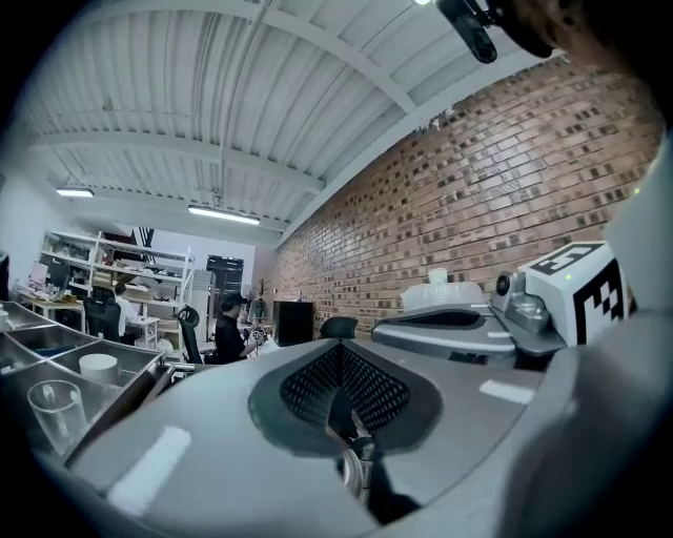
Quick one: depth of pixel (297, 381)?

Around 6.6 centimetres.

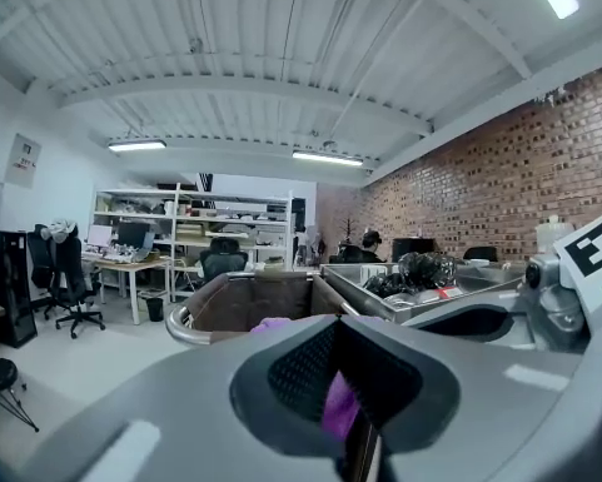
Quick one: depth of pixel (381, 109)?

Around 226.8 centimetres.

